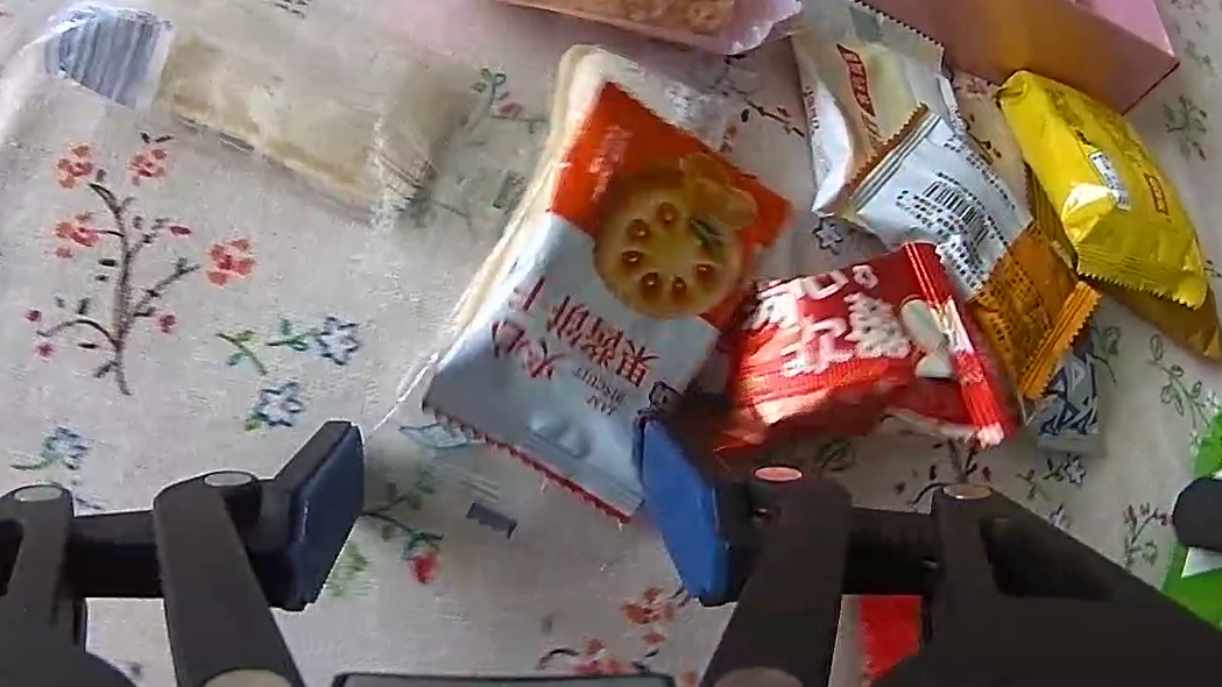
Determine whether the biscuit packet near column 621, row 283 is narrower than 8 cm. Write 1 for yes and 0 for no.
1
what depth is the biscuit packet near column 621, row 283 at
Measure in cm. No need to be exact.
16
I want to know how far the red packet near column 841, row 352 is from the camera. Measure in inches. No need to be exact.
6
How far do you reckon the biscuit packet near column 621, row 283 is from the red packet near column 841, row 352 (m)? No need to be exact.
0.05
